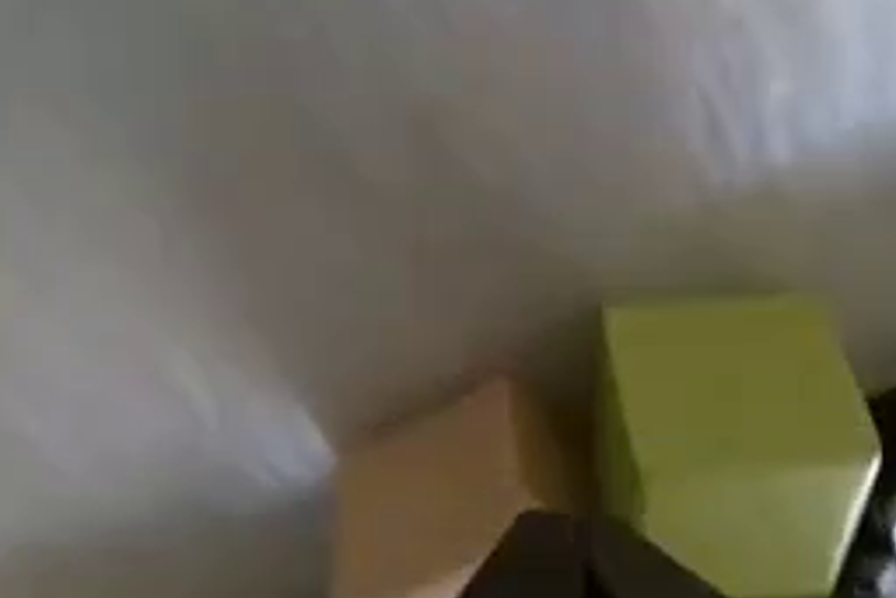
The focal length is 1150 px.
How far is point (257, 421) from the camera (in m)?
0.16
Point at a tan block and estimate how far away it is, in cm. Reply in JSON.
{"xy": [435, 501], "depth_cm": 15.3}
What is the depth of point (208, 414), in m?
0.16
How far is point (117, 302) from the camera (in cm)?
14.6
